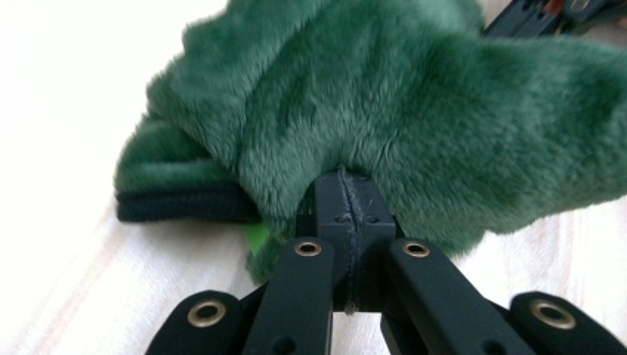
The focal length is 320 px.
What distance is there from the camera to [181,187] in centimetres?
8.7

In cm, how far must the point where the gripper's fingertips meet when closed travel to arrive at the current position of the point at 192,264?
5.9

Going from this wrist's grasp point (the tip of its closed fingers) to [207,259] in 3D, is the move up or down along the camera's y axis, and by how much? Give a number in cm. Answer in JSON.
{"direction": "down", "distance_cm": 2.3}

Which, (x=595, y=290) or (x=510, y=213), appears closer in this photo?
(x=510, y=213)

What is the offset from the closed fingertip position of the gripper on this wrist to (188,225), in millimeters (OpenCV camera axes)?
(-58, 11, 10)

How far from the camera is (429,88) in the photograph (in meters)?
0.087

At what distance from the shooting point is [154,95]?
0.295 feet

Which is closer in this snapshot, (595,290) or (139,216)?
(139,216)

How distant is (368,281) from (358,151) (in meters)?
0.036

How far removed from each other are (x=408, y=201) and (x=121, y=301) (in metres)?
0.101

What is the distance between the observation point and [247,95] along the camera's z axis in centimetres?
8.8

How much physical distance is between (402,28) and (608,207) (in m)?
0.134

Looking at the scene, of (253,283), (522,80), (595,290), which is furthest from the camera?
(595,290)

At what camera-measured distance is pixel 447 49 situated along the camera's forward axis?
8.5cm

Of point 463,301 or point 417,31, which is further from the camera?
point 417,31

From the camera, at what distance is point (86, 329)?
0.105 metres

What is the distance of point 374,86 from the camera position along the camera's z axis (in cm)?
8.8

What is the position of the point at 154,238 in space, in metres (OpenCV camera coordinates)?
(-0.060, 0.023, 0.120)

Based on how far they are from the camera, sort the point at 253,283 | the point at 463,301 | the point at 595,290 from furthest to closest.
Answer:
the point at 595,290
the point at 253,283
the point at 463,301

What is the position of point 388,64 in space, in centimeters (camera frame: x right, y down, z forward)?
(2.0, -3.1, 8.8)

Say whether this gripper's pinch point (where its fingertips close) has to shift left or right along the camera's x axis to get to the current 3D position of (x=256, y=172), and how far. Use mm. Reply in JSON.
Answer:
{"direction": "left", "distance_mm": 25}

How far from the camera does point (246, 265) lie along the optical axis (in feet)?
0.361

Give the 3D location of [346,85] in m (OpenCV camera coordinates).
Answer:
(0.009, -0.026, 0.089)

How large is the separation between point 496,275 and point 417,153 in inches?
2.83

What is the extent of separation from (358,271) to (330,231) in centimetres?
1.2

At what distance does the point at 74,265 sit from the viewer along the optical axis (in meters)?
0.114

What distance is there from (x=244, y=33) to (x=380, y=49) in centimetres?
4.3
